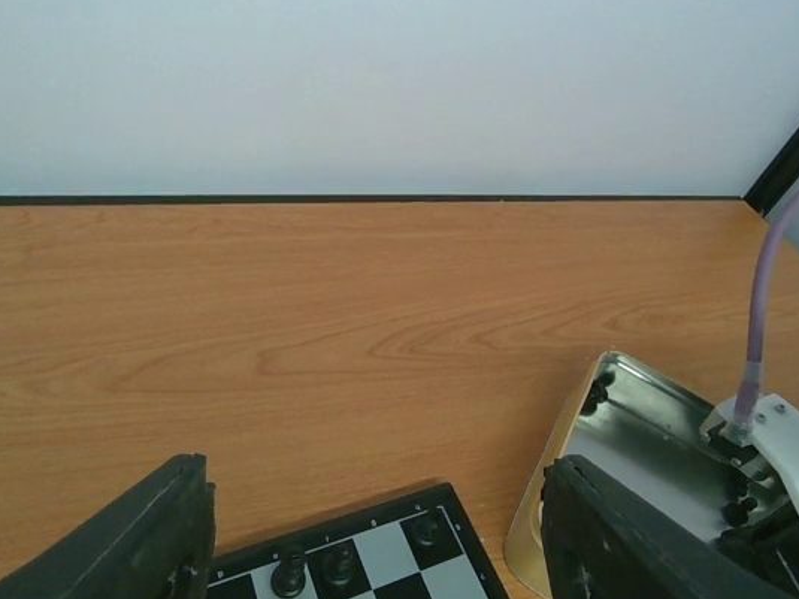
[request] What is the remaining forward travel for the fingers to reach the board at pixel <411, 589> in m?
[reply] ~0.162 m.
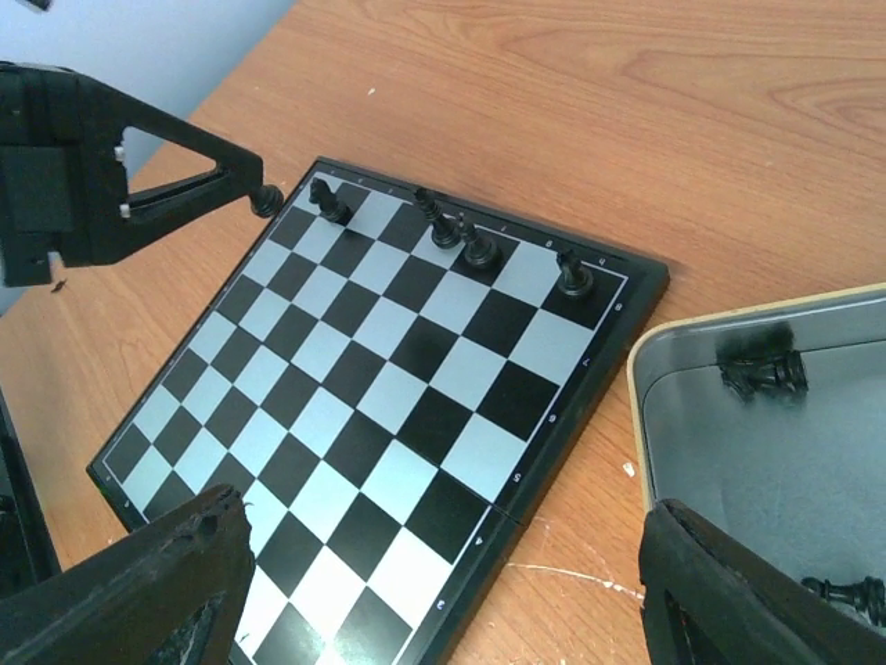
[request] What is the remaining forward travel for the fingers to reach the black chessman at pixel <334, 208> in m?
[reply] ~0.297 m.
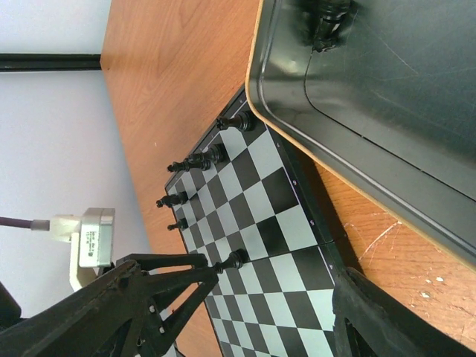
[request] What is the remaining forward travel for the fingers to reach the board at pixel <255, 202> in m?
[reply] ~0.152 m.
